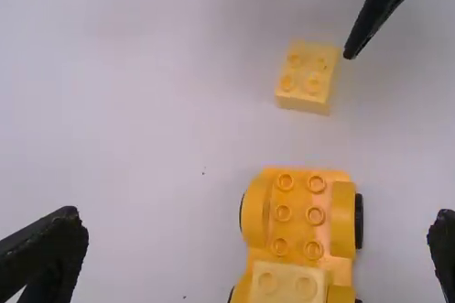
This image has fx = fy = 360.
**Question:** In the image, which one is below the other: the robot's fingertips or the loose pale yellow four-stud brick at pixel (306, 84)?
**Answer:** The robot's fingertips.

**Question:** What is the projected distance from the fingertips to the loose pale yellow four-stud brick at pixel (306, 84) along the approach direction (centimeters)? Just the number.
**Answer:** 12.3

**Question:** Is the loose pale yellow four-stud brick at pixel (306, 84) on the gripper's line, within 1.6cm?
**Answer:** Nope.

